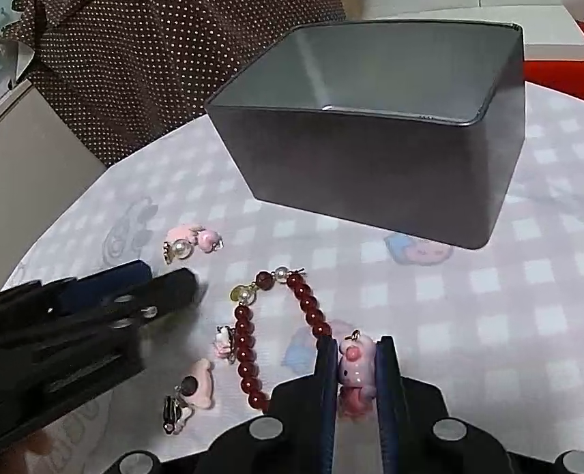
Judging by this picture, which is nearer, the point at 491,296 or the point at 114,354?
the point at 114,354

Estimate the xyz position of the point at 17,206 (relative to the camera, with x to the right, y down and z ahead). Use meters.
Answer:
(-0.575, -0.065, 0.740)

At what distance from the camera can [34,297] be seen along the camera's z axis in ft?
0.612

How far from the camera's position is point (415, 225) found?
0.189 meters

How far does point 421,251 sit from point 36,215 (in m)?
0.854

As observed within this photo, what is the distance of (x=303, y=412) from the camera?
0.084 metres

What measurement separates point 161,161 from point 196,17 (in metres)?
0.354

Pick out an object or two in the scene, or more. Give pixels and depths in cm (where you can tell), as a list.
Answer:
- bead bracelet (280, 333)
- grey tin (389, 142): 15.7 cm

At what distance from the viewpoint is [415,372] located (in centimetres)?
15.2

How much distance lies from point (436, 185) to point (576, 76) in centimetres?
95.8

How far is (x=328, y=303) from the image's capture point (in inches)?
7.42

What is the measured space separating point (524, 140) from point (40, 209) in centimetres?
89.6

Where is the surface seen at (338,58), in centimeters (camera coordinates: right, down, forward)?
(2.7, -11.3, 25.1)

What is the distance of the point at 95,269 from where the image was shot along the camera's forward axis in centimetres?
27.6

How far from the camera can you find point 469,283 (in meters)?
0.167

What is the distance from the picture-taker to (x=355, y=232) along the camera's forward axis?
0.210 metres

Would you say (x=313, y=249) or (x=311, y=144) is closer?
(x=311, y=144)

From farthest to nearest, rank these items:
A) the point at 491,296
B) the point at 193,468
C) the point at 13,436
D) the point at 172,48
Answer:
the point at 172,48 > the point at 491,296 > the point at 13,436 > the point at 193,468
